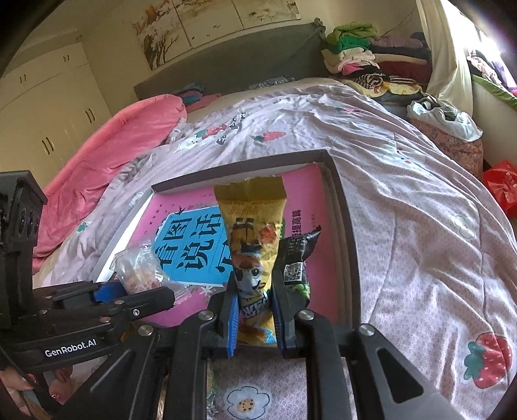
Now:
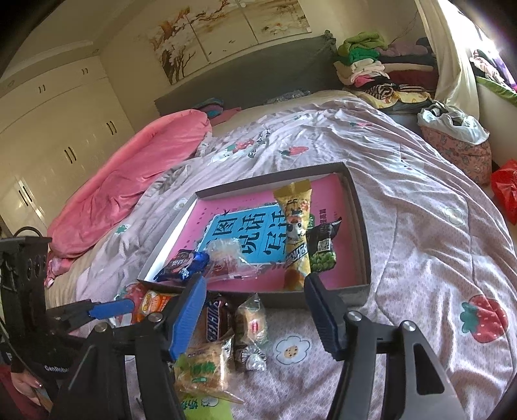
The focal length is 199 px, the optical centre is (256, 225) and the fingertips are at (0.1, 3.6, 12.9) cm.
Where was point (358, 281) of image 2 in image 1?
[340, 319]
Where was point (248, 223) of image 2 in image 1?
[202, 225]
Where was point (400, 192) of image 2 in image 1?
[399, 191]
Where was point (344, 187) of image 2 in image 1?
[326, 180]
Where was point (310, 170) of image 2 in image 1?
[284, 159]
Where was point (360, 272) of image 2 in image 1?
[344, 305]
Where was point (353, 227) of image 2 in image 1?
[338, 238]
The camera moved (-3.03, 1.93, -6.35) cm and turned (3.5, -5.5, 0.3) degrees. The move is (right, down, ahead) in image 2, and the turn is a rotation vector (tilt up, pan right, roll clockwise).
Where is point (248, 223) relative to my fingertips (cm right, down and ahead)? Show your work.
In image 1: (202, 225)
Lens distortion: small
With the camera's turn undone = (202, 225) rotated by (-3.5, 5.5, -0.3) degrees = (222, 237)
Parallax in x = 222 - 248 = -26 px
Pixels from centre = 222 - 256 = -34 px
Depth = (focal length * move right - pixels from centre * move ahead) / parallax = (199 * (-3.03) - (-34) * (-6.35)) / (-26) = (-602.97 - 215.9) / (-26) = -818.87 / (-26) = 31.5 cm
Right of the camera ~ -1.3 cm
Down from the camera ~ -0.5 cm
From the fingertips = (right, down, depth) - fingertips = (-1.3, -0.5, 31.5) - (0.1, 3.6, 12.9) = (-1.4, -4.1, 18.6) cm
Is that point where the fingertips would close? no
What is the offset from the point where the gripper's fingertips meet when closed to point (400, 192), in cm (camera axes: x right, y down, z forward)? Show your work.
In image 1: (399, 191)
Lens distortion: too large to triangulate
Depth ~ 22.9 cm
Right of the camera ~ 20.8 cm
Down from the camera ~ -4.9 cm
From the fingertips = (right, down, depth) - fingertips = (20.8, -4.9, 22.9) - (0.1, 3.6, 12.9) = (20.7, -8.5, 10.0) cm
Is that point where the fingertips would close? no
